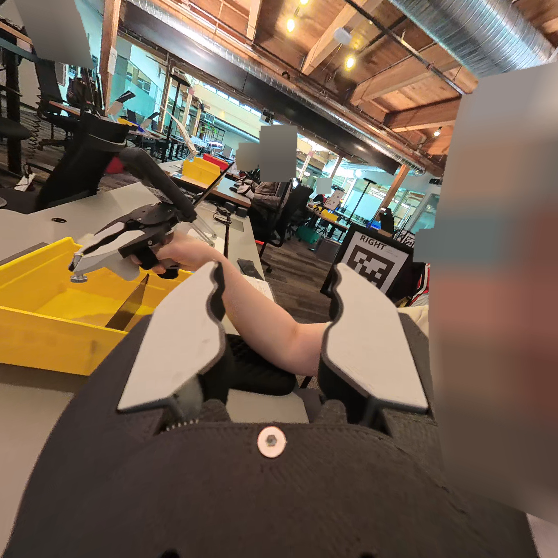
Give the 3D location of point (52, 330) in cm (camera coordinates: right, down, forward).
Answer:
(-27.1, 6.1, 28.0)

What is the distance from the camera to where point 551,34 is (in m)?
2.159

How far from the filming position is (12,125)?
1.943 metres

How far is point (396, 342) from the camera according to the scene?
0.078 m

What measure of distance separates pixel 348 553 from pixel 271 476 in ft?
0.052

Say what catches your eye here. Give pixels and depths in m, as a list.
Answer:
- bolt (78, 279): 0.292 m
- tabletop (266, 404): 0.409 m
- dark divider (130, 305): 0.412 m

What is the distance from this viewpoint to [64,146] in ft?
12.894

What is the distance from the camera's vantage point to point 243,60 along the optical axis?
4.623m

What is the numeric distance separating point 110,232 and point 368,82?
6.134 m

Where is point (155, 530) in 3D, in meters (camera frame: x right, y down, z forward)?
(-0.021, 0.042, 0.039)

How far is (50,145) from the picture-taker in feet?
12.117

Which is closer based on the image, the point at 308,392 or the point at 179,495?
the point at 179,495

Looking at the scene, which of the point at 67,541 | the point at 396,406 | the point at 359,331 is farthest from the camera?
the point at 359,331

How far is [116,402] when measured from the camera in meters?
0.061

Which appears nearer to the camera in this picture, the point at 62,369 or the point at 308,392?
the point at 62,369

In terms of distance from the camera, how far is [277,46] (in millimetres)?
4647

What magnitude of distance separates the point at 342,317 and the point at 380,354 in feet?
0.062

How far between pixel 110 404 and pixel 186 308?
0.039 metres
